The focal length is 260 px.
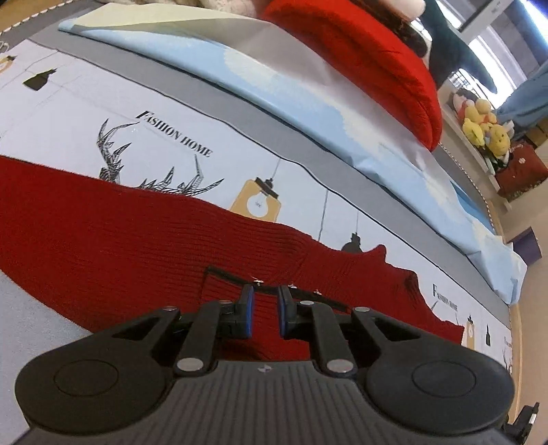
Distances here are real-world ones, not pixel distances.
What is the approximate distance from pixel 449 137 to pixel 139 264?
4.186ft

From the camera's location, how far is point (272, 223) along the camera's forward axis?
30.3 centimetres

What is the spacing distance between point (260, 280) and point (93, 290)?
167 millimetres

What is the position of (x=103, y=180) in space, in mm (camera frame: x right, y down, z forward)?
(-177, -54, 234)

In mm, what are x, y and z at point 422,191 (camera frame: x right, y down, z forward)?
(388, -95, 545)

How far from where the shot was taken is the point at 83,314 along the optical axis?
0.570 feet

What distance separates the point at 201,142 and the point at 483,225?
3.136ft

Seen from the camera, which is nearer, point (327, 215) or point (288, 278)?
point (288, 278)

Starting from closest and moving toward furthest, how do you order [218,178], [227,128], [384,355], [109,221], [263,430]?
[263,430]
[384,355]
[109,221]
[218,178]
[227,128]

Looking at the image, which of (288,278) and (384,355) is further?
(288,278)

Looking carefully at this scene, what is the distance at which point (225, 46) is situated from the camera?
42.1cm

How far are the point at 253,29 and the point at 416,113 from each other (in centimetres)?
40.9

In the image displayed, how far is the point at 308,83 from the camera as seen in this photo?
495 mm

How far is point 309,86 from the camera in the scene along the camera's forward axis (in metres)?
0.494

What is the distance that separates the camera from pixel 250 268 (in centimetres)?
26.3

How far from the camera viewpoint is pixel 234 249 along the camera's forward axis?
267 mm

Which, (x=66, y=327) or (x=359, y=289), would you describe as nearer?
(x=66, y=327)

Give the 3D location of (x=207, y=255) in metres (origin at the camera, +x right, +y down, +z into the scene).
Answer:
(-0.060, 0.026, 0.250)

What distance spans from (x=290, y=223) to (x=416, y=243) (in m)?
0.307

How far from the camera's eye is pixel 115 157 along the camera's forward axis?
25.6 centimetres

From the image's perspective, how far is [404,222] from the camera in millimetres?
469

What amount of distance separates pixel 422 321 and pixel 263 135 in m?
0.398

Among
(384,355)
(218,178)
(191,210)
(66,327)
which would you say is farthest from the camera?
(218,178)
